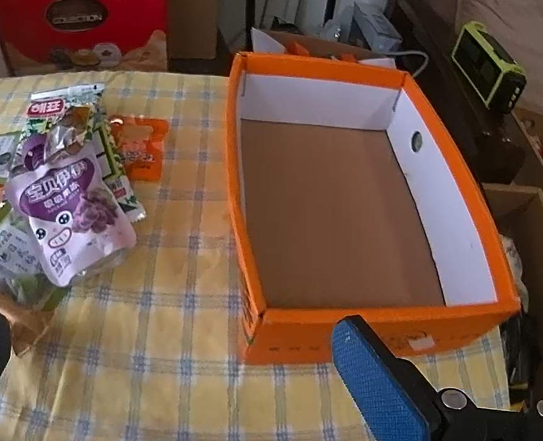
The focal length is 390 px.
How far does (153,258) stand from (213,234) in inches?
1.92

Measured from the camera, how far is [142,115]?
14.25 inches

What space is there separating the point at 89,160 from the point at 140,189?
53mm

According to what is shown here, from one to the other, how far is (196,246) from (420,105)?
0.783 feet

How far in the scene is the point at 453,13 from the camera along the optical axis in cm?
79.3

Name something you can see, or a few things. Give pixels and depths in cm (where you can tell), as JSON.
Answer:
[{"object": "green seaweed packet", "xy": [69, 113]}, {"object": "brown wafer pack", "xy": [6, 310]}, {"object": "sofa", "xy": [526, 24]}, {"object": "purple spouted pouch", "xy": [72, 213], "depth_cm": 23.9}, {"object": "orange cardboard box", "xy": [305, 336], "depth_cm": 19.3}]

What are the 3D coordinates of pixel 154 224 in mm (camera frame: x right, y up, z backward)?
(-89, -3, -287)

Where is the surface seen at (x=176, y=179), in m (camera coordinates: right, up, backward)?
(-0.080, 0.035, -0.319)

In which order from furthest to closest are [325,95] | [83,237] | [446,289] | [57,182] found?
[325,95], [446,289], [57,182], [83,237]

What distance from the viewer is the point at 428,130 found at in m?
0.323

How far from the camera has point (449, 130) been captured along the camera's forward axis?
24.86 inches

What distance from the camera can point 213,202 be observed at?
31.0cm

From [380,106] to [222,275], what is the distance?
0.238 m

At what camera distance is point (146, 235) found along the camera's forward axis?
0.279m

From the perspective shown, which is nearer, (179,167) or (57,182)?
(57,182)

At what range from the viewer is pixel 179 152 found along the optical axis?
13.33 inches

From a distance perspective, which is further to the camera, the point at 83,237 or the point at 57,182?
the point at 57,182

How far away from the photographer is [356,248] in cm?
30.6
